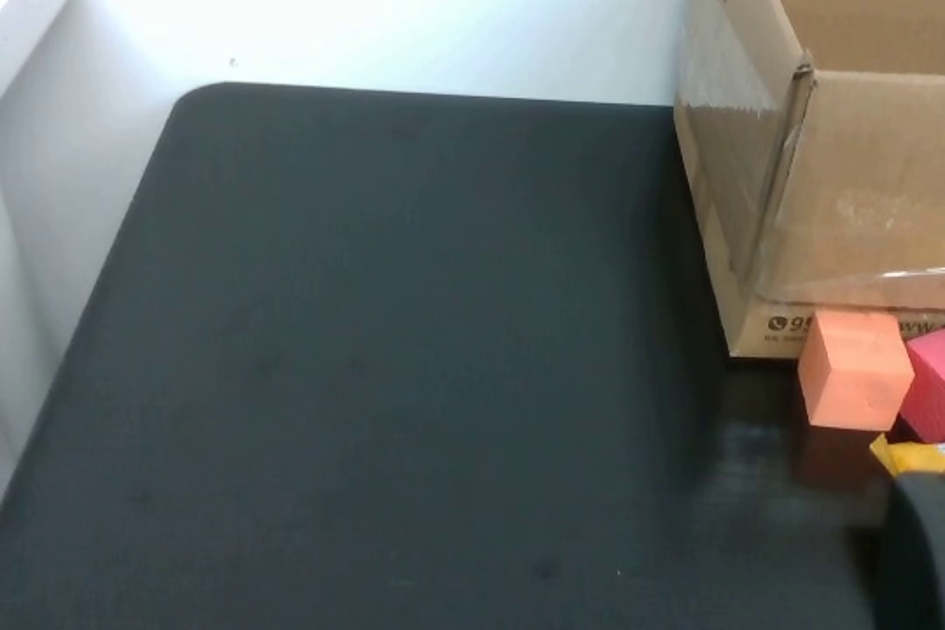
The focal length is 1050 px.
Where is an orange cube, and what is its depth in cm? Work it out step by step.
Position in the image: (853, 370)
Edge pixels: (852, 427), (859, 312)
Size in the image = √((859 − 852)² + (427 − 312)²) = 115 px
Actual size ≈ 4.9 cm
Depth = focal length × actual size ÷ size in the image = 1050 × 4.9 ÷ 115 = 44.7 cm
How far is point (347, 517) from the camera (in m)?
0.39
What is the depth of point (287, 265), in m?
0.50
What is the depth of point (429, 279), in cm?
50.3
